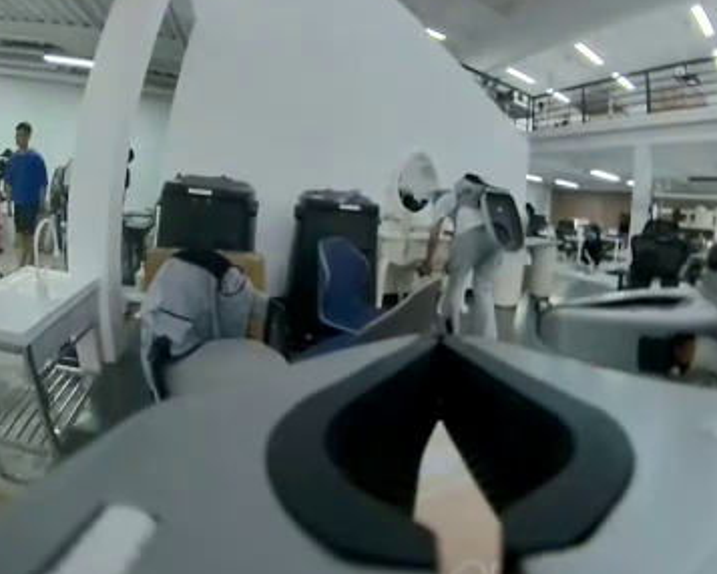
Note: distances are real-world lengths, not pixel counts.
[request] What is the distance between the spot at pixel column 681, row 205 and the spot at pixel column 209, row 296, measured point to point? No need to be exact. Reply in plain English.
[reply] My estimate is 5.6 m.
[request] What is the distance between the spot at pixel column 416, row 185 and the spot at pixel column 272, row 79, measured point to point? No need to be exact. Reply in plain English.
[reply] My estimate is 1.7 m.
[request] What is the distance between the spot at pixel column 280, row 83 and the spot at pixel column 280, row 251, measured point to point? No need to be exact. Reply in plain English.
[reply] My estimate is 1.4 m.
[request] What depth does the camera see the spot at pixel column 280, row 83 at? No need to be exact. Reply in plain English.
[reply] Its depth is about 2.1 m.
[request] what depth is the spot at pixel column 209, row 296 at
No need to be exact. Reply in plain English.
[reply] It's about 1.3 m away.
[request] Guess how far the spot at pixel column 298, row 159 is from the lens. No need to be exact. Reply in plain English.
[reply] Estimated at 2.4 m.
